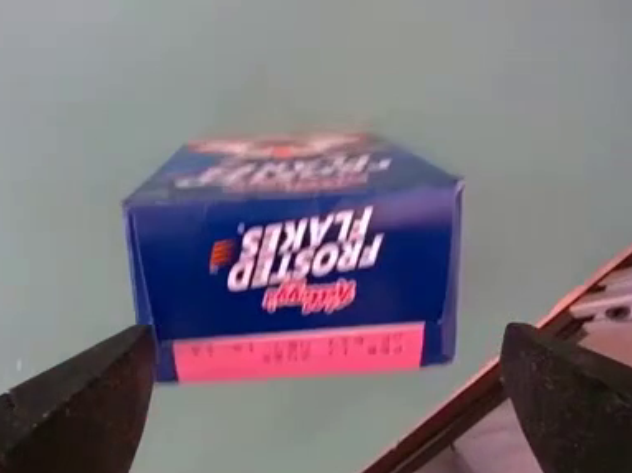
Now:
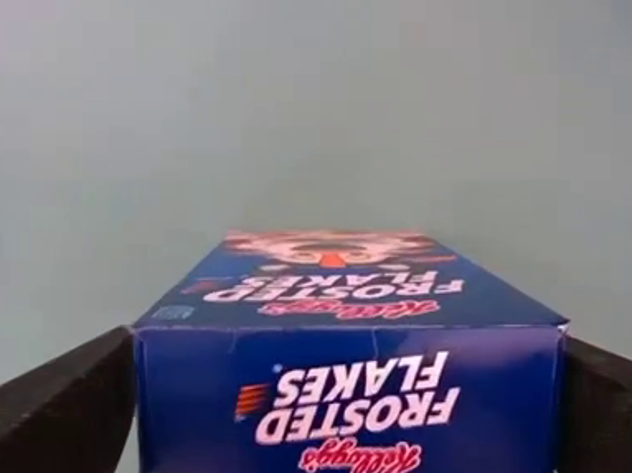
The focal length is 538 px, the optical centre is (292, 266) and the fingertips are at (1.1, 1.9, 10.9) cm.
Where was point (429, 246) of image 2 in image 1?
[367, 139]
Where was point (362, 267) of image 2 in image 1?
[307, 155]
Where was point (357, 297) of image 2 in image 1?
[303, 176]
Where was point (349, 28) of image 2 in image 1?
out of view
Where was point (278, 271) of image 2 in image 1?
[237, 161]
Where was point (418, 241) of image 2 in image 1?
[358, 136]
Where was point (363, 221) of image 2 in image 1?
[306, 123]
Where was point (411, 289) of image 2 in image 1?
[348, 168]
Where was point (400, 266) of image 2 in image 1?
[339, 152]
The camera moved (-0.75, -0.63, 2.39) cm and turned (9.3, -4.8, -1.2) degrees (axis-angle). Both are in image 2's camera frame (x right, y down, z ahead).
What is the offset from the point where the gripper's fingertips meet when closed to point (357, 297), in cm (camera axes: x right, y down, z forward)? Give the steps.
Match in image 1: (303, 176)
Lens distortion: small
With the camera's turn undone = (303, 176) rotated by (-9.3, 4.8, 1.2) degrees = (349, 265)
Parallax in y = 265 - 297 = -32 px
Pixels from centre = 265 - 266 = -1 px
Depth = (focal length × move down - pixels from centre × move ahead) / parallax = (538 × (-0.63) - (-1) × 2.39) / (-32) = (-338.94 - (-2.39)) / (-32) = -336.55 / (-32) = 10.5 cm
Right of the camera = (x - centre x) × depth / focal length = (357 - 292) × 10.5 / 538 = 1.3 cm
Down from the camera = (y - centre y) × depth / focal length = (297 - 266) × 10.5 / 538 = 0.6 cm
From the fingertips = (right, down, depth) - fingertips = (1.3, 0.6, 10.5) - (1.1, 1.9, 10.9) = (0.2, -1.3, -0.4) cm
Between the fingers? maybe
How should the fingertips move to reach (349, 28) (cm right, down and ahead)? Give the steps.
Match in image 1: out of view, so can't triangulate
Depth by eye ≈ 19.5 cm
Right of the camera = (x - centre x) × depth / focal length = (349 - 292) × 19.5 / 538 = 2.1 cm
Down from the camera = (y - centre y) × depth / focal length = (28 - 266) × 19.5 / 538 = -8.6 cm
From the fingertips = (right, down, depth) - fingertips = (2.1, -8.6, 19.5) - (1.1, 1.9, 10.9) = (1.0, -10.5, 8.6) cm
Between the fingers? no
